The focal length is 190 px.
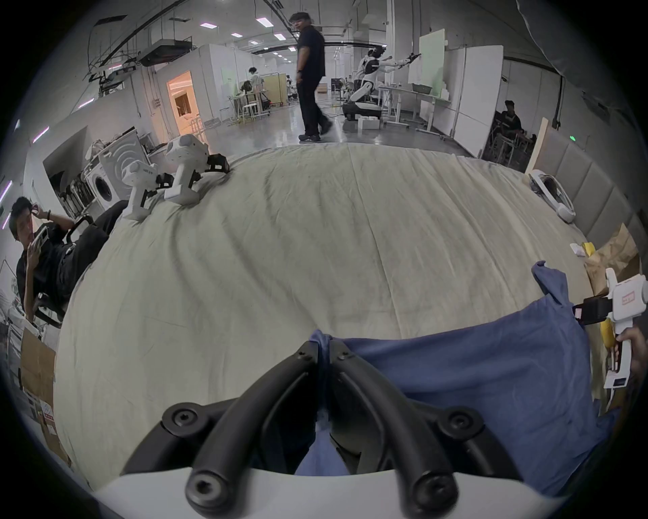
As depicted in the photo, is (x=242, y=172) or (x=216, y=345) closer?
(x=216, y=345)

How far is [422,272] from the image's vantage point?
0.246m

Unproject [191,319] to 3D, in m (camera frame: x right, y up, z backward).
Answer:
(-0.177, -0.079, -0.210)

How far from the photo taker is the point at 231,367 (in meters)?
0.175

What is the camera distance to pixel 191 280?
25.1cm

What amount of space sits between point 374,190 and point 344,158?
18.6cm

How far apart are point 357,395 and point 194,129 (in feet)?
23.633

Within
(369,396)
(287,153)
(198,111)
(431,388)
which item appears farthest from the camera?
(198,111)

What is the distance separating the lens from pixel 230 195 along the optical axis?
40.4cm

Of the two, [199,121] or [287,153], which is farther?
[199,121]

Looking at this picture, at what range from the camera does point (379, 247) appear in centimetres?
27.8

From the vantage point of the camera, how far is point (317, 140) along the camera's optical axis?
2.256 metres

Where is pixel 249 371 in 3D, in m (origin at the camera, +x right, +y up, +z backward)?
(-0.080, -0.119, -0.173)

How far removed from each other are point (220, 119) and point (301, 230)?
648.9cm

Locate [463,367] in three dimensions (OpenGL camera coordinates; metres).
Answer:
(0.142, -0.108, -0.141)

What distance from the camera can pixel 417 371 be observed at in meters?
0.147

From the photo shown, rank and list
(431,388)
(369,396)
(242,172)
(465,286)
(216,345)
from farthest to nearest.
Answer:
1. (242,172)
2. (465,286)
3. (216,345)
4. (431,388)
5. (369,396)

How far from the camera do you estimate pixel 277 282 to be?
0.807 feet

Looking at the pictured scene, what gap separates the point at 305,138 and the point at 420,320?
274.0cm

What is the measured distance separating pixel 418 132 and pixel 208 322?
374.2 cm

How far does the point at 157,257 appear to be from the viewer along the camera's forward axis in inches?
11.34

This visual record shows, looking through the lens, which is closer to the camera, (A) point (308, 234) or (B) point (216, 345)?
(B) point (216, 345)

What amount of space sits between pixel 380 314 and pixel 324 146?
1.901ft
